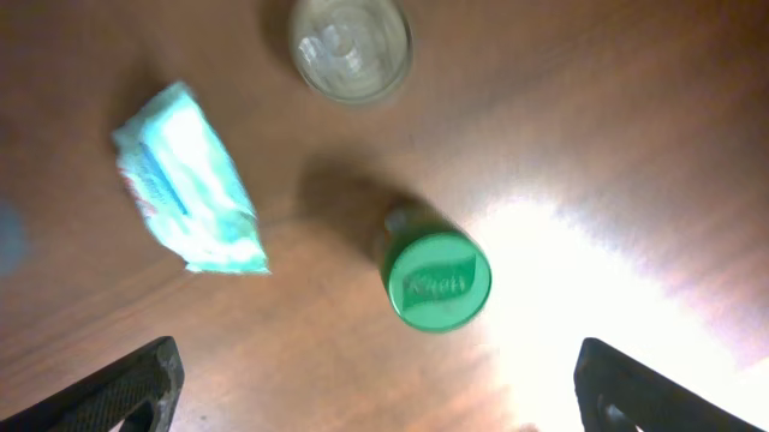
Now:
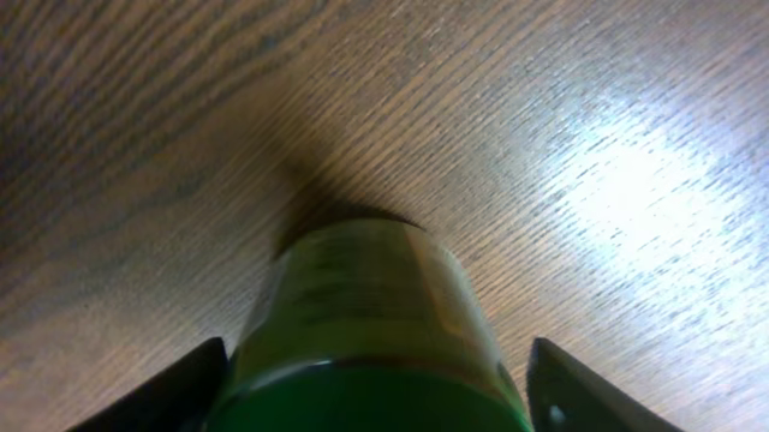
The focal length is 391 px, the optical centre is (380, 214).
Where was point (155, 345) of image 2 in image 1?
[321, 245]
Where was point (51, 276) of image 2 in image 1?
[294, 204]
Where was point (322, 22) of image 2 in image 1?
[430, 135]
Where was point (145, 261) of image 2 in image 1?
[336, 205]
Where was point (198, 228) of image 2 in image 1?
[362, 196]
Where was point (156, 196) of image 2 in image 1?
[352, 180]
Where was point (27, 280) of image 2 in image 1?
[283, 204]
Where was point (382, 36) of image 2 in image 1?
[448, 144]
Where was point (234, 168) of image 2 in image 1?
[385, 176]
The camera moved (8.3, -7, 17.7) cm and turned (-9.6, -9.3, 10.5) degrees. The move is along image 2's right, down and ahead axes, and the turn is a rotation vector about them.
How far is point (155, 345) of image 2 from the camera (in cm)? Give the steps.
Match in image 1: (321, 245)
Lens distortion: small
Corrected for the turn = (321, 245) rotated by (9.6, 9.3, -10.5) degrees = (385, 184)
Parallax in x = 385 - 155 = 230 px
Pixels from centre = 385 - 380 = 5 px
Depth = (focal length * move right - pixels from centre * move ahead) / parallax = (391 * 8.3 - 5 * 17.7) / 230 = (3245.3 - 88.5) / 230 = 3156.8 / 230 = 13.7 cm
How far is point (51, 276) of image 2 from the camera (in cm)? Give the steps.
Match in image 1: (294, 204)
Lens distortion: small
Corrected for the turn = (294, 204) rotated by (9.6, 9.3, -10.5) degrees = (351, 149)
Parallax in x = 351 - 51 = 300 px
Pixels from centre = 351 - 380 = -29 px
Depth = (focal length * move right - pixels from centre * move ahead) / parallax = (391 * 8.3 - (-29) * 17.7) / 300 = (3245.3 - (-513.3)) / 300 = 3758.6 / 300 = 12.5 cm
